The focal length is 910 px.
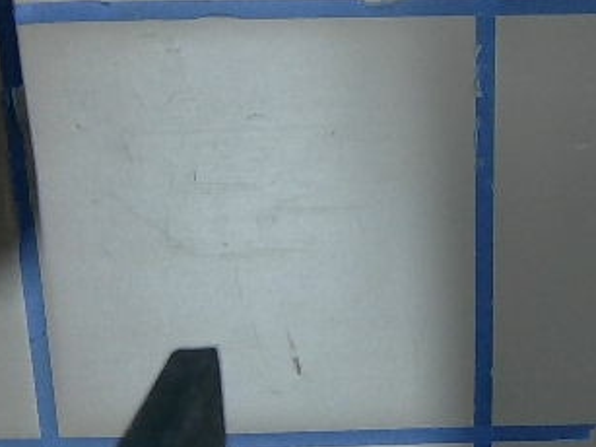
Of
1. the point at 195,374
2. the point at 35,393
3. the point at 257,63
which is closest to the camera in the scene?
the point at 195,374

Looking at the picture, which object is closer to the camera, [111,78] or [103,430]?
[111,78]

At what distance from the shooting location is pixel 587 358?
490 millimetres

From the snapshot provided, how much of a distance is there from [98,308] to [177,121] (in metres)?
0.11

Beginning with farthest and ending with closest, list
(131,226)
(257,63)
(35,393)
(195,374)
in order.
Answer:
(35,393)
(131,226)
(257,63)
(195,374)

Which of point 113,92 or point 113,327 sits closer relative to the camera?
point 113,92

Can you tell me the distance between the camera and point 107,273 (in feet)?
1.65

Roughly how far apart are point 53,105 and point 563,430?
0.32 meters

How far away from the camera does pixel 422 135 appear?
1.517 feet

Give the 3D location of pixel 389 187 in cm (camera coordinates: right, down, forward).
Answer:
(4.7, -1.9, 47.2)

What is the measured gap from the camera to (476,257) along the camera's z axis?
47.9cm

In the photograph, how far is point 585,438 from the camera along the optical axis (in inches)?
19.86

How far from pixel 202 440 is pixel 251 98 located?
0.34 m

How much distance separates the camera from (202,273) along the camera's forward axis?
1.631 ft

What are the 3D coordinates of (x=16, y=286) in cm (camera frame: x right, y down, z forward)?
(-14.7, 3.2, 51.0)

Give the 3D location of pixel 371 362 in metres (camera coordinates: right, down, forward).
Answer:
(0.041, 0.076, 0.503)

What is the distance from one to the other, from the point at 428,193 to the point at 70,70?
191mm

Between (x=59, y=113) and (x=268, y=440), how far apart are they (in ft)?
0.69

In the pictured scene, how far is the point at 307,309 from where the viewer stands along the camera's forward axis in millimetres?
498

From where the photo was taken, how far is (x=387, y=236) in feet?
1.58

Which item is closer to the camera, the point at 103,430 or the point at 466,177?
the point at 466,177

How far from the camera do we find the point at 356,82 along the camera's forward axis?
458 mm

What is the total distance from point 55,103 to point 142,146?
0.157 feet
